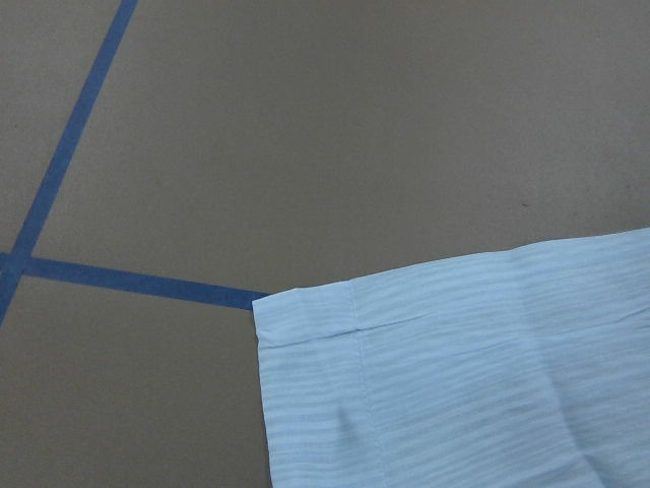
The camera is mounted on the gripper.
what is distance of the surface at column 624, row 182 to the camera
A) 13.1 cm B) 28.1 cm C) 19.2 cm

B) 28.1 cm

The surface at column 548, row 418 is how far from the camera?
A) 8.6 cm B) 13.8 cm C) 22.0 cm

C) 22.0 cm

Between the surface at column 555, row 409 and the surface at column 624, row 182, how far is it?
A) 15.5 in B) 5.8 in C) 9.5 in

B) 5.8 in

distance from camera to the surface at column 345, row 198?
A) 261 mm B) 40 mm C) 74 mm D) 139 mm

A) 261 mm

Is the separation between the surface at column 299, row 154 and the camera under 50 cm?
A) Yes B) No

A) Yes

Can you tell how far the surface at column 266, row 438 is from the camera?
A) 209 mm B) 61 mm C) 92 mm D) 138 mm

A) 209 mm

